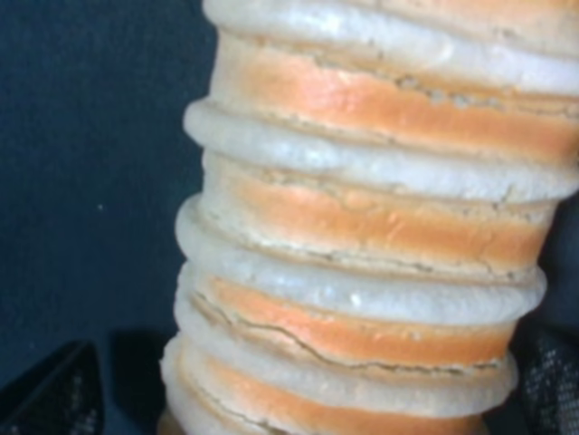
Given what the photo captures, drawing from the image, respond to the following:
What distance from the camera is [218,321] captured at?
0.087m

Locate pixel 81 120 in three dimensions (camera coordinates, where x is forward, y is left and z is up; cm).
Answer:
(10.9, 4.1, 2.0)

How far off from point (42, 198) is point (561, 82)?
0.097m

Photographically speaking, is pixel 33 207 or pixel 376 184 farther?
pixel 33 207

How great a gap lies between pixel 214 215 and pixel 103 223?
0.039 m

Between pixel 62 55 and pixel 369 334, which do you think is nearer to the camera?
pixel 369 334

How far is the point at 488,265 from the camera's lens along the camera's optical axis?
81 mm

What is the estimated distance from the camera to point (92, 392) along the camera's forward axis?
110mm

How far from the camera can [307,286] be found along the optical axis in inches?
3.03

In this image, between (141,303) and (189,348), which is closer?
(189,348)

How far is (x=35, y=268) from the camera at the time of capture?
11.8 centimetres

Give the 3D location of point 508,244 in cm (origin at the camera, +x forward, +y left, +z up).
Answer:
(8.1, -3.3, -0.3)

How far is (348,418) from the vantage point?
83mm

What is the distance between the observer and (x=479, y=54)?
0.069 meters

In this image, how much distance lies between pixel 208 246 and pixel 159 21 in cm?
4.6

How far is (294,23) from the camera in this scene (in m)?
0.069

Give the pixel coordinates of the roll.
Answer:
[363,235]

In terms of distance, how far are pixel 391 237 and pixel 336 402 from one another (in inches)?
1.01
